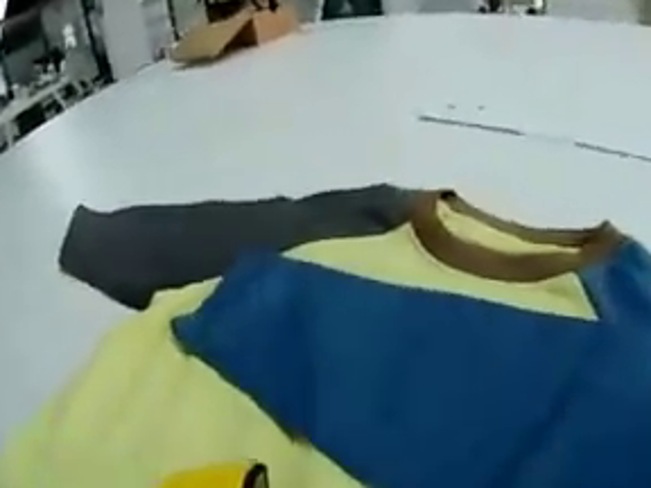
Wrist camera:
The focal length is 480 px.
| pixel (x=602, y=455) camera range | 13.9 centimeters |
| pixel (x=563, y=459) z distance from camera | 14.5 centimeters |
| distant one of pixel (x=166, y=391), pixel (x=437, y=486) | Pixel (x=166, y=391) |
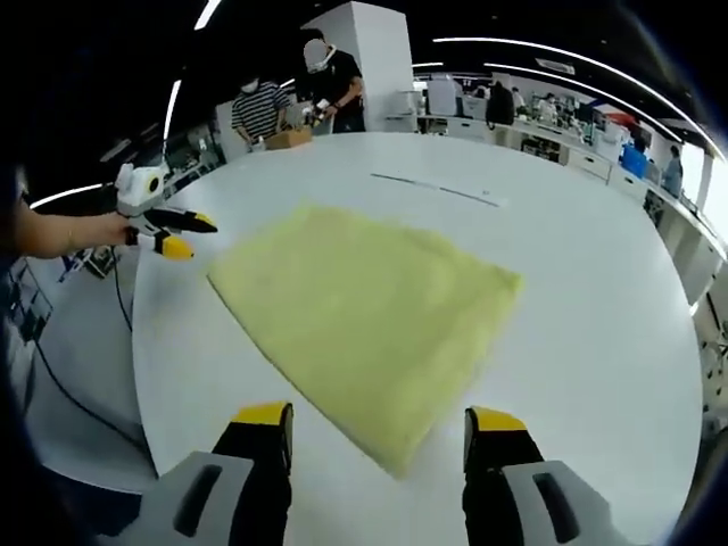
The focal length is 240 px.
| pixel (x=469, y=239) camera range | 27.7 centimeters |
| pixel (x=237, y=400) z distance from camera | 15.9 centimeters |
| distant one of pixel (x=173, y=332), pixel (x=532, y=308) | Pixel (x=173, y=332) |
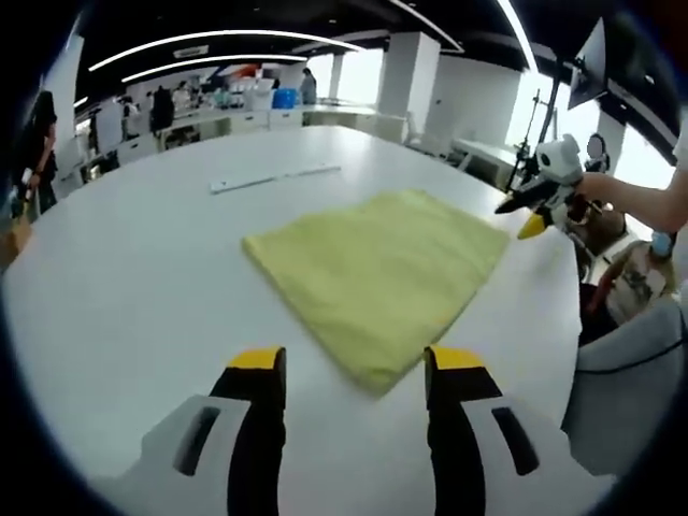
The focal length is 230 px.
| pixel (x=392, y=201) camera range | 37.9 centimeters |
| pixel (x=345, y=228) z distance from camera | 29.2 centimeters |
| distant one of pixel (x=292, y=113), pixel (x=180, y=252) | Pixel (x=292, y=113) |
